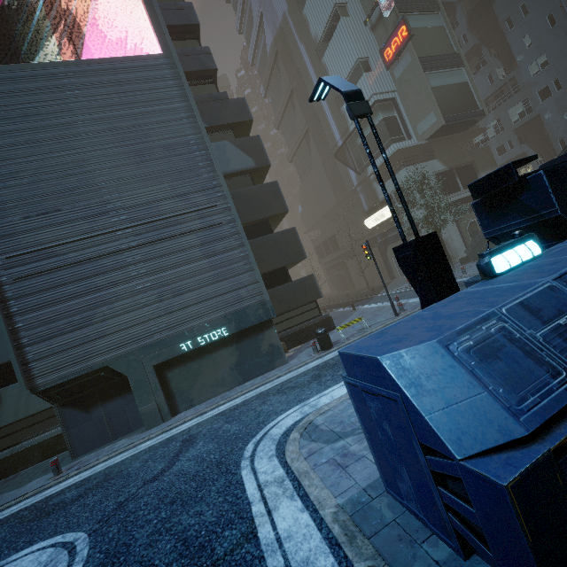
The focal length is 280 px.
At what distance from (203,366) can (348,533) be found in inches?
367

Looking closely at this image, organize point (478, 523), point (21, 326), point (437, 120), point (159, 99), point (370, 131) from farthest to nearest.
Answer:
point (370, 131) > point (437, 120) > point (159, 99) > point (21, 326) > point (478, 523)

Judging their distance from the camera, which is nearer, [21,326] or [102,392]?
[21,326]

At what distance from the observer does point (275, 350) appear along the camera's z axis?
1267 centimetres

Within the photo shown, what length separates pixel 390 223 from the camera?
30875mm

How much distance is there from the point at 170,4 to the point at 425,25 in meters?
24.0

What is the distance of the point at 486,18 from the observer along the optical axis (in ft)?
120

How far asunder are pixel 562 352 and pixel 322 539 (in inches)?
133

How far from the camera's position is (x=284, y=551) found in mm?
3475

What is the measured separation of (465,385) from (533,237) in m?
3.91

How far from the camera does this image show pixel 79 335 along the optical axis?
34.4 feet

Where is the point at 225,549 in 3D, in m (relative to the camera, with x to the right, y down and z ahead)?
(-0.79, 3.61, 3.84)

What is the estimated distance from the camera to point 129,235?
11.5 m

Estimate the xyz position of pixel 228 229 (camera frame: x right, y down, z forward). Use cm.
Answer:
(-247, -239, 1263)

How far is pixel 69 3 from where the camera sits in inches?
932

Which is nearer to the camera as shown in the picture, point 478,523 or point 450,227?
point 478,523

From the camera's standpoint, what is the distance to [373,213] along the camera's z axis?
3175cm

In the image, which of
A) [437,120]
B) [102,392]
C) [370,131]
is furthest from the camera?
[370,131]

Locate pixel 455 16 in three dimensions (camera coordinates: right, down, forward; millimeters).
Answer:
(22299, -34567, 36688)

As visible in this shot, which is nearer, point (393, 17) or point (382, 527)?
point (382, 527)

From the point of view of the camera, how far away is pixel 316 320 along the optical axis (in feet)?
53.7

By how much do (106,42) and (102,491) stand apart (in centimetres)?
4006

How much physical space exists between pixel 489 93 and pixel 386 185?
2174cm
